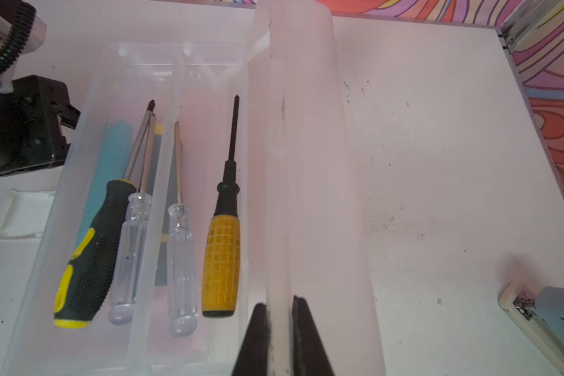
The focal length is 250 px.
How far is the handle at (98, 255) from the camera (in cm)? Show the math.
Actual size: about 2.9 cm
Opposite edges: (77, 247), (115, 262)
Size in the image = sqrt((115 - 77)^2 + (262 - 247)^2) = 41 px
Depth = focal length * actual size / size in the image = 250 * 2.9 / 41 = 17.7 cm
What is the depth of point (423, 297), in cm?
30.2
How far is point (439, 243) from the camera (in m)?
0.328
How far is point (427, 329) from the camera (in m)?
0.289
